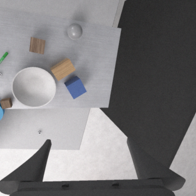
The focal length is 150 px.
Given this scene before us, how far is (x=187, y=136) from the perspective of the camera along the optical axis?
184.5cm

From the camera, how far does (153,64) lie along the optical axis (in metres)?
0.717

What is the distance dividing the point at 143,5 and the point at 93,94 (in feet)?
2.223

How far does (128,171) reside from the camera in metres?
1.679

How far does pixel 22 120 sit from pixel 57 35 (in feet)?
0.913

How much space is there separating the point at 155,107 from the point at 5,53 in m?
0.602

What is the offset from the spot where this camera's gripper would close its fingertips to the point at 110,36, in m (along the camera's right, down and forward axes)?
(0.046, -0.234, 0.311)

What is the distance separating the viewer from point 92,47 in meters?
0.451

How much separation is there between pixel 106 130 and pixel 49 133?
93.1 cm

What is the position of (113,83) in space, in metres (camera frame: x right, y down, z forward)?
(0.105, -0.098, 1.028)

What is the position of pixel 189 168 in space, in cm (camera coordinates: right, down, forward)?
(123.2, 95.6, 209.6)

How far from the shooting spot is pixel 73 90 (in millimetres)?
425

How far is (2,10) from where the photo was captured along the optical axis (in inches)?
13.38

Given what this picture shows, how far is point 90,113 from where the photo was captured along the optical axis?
125.0 centimetres

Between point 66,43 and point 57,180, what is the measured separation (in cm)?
135.9

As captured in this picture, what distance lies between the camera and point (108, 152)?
1475 millimetres

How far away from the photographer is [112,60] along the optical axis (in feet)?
1.603

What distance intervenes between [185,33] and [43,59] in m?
0.542

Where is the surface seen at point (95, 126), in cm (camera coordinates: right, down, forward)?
(-2.5, 25.4, 131.3)
